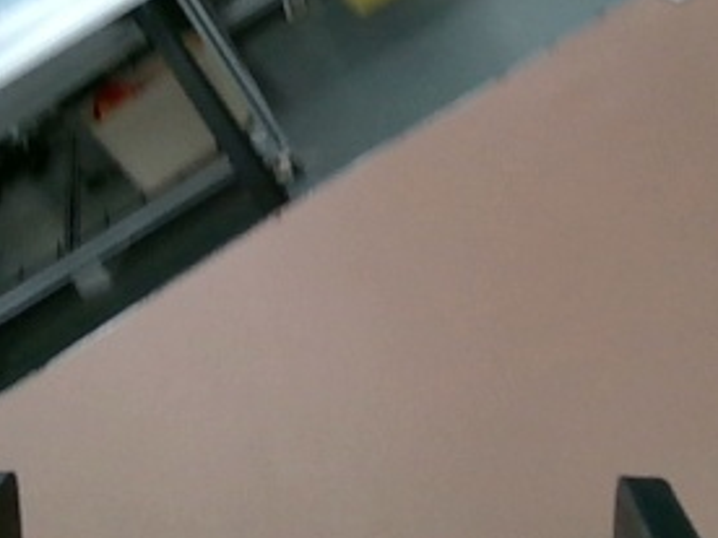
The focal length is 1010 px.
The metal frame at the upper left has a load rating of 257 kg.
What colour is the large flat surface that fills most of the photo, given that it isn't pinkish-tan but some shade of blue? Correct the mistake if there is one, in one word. Pinkish-tan
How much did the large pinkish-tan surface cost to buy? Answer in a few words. Can't tell from the photo.
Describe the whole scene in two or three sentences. A plain pinkish-tan surface fills most of the slightly blurry, tilted view, with dark gripper tips showing at the bottom corners. Beyond its edge at the upper left are a metal frame and a beige box-like object with a bit of red, above a grey floor. A small patch of yellow shows at the top.
What's the depth of the table near (633, 300) in this frame? Report lengths in m. about 0.433 m
Are the camera and pixel (232, 534) less than 0.2 m apart? True or false? false
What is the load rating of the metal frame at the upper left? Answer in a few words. 257 kg
